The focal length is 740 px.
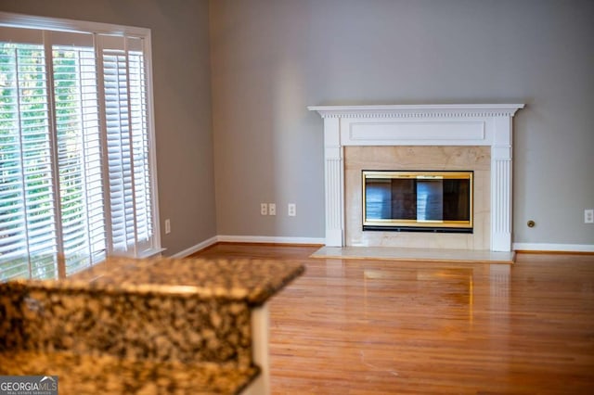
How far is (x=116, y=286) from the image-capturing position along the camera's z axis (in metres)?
1.64

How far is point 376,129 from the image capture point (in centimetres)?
653

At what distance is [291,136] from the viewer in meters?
6.83

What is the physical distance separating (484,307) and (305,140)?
8.46 feet

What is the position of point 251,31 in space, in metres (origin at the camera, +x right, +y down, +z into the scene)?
(-0.42, -1.53, 6.80)

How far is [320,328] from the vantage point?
4.50m

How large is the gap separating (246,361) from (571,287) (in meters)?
4.25

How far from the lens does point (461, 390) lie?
11.5 ft

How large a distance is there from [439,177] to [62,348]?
512 cm

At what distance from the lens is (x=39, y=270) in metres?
2.04

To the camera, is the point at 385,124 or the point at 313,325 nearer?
the point at 313,325

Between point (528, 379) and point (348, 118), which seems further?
point (348, 118)

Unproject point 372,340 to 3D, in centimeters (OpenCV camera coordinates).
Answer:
(43, 82, 425)

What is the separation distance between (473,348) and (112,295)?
9.44 feet

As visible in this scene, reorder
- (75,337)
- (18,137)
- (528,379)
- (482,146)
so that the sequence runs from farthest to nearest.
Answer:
(482,146) > (18,137) > (528,379) > (75,337)

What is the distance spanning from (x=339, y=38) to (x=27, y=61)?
306 cm

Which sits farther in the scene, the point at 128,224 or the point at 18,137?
the point at 128,224

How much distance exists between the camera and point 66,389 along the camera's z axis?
1546 mm

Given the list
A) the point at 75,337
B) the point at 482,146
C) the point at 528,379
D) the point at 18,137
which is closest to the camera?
the point at 75,337

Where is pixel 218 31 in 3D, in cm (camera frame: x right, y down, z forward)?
(-73, -154, 689)

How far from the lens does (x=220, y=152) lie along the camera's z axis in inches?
277

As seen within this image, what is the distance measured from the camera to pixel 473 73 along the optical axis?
6348 millimetres

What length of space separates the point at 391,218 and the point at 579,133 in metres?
1.74
